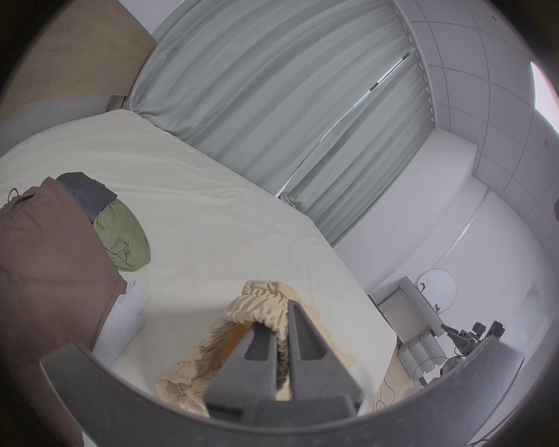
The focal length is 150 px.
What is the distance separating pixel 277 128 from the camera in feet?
3.40

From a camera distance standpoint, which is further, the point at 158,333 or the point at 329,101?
the point at 329,101

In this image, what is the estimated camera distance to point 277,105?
0.92m

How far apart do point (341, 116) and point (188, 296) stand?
1.56 meters

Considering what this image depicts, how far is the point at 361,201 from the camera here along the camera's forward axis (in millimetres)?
1878

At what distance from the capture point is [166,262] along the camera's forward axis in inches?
10.10

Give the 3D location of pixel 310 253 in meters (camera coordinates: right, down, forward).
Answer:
(0.180, 0.171, 0.865)

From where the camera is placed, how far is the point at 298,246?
807 mm

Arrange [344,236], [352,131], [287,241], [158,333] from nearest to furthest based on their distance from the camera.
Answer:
1. [158,333]
2. [287,241]
3. [352,131]
4. [344,236]

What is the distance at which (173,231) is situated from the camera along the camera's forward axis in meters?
0.32

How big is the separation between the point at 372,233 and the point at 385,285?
79.3 centimetres

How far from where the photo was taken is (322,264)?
0.84 m

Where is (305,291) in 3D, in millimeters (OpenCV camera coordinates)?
(96, 246, 517)

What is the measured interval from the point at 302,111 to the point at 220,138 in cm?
65.3

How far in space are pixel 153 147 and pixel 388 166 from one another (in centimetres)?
230.0

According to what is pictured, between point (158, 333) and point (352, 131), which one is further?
point (352, 131)

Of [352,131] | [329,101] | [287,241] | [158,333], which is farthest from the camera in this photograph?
[352,131]

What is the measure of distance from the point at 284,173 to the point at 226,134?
58.7 cm

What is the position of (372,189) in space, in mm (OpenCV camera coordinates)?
(1249, -460, 1805)

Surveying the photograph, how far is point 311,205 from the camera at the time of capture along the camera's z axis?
1709 millimetres

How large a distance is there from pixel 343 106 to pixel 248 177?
1.05 metres

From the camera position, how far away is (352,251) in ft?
6.92

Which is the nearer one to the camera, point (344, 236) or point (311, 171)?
point (311, 171)
